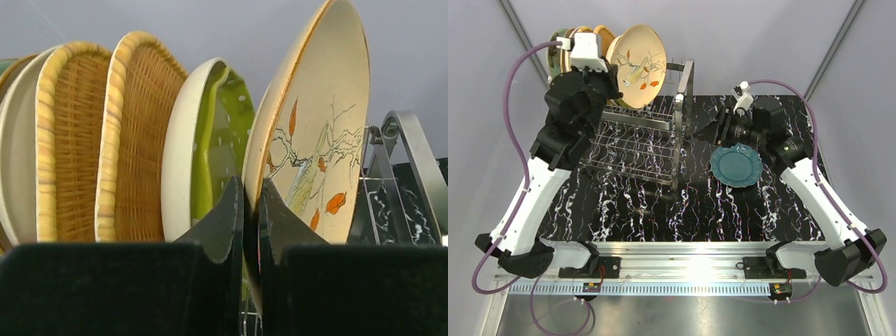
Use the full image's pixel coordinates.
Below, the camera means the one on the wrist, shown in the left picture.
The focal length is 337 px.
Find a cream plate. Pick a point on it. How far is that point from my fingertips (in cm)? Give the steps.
Where the fingertips would meet: at (256, 185), depth: about 14.9 cm
Cream plate: at (10, 165), depth: about 20.5 cm
Forward = object depth - fingertip depth = 20.5 - 14.9 = 5.6 cm
Right of the fingertips: about -15.3 cm
Down from the fingertips: about -0.5 cm
Straight-line distance = sqrt(forward^2 + right^2 + down^2) = sqrt(5.6^2 + (-15.3)^2 + (-0.5)^2) = 16.3 cm
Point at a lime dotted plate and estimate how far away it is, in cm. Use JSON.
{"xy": [217, 148], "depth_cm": 22.5}
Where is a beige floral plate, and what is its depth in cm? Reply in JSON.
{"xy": [320, 130], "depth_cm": 22.7}
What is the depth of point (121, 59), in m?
0.22
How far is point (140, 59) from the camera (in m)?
0.25
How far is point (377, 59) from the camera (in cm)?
62.5
